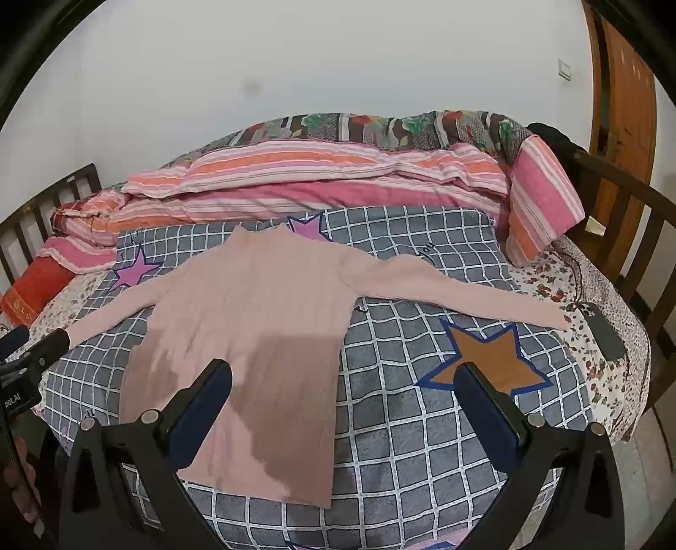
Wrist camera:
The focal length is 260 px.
Of the surface at column 434, row 182 and the surface at column 297, row 337, the lower depth value goes to the surface at column 297, row 337.
From where the picture was taken, the surface at column 398, row 129 is about 60.5 cm away.
The camera depth at the surface at column 407, row 371 is 29.1 cm.
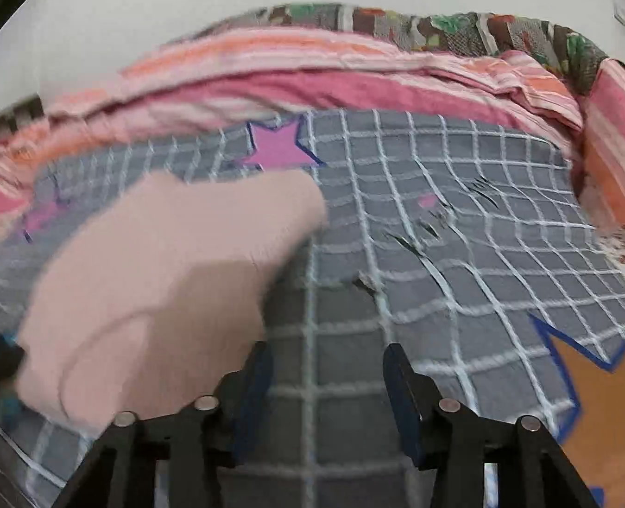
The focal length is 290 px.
Of the surface at column 453, row 386 and the surface at column 127, row 101, the lower depth value goes to the surface at column 453, row 386.
From where the picture was taken, the surface at column 227, row 378 is about 8.8 cm away.
The camera depth at the surface at column 494, row 295 is 16.4 cm.
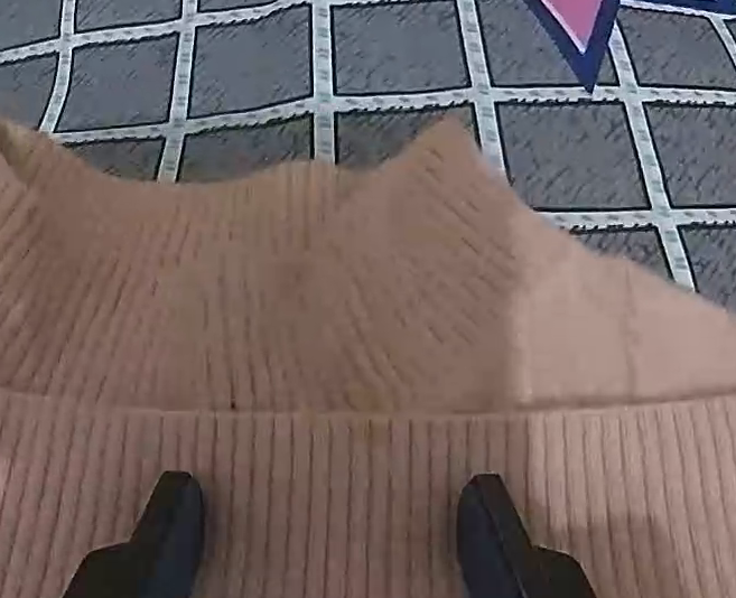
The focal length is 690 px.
Of the surface at column 338, row 567 and the surface at column 277, row 298, the lower depth value goes to the surface at column 338, row 567.
From where the picture was taken, the surface at column 201, row 412 is about 12.3 cm away.
The camera depth at the surface at column 346, row 274 is 14.0 cm.
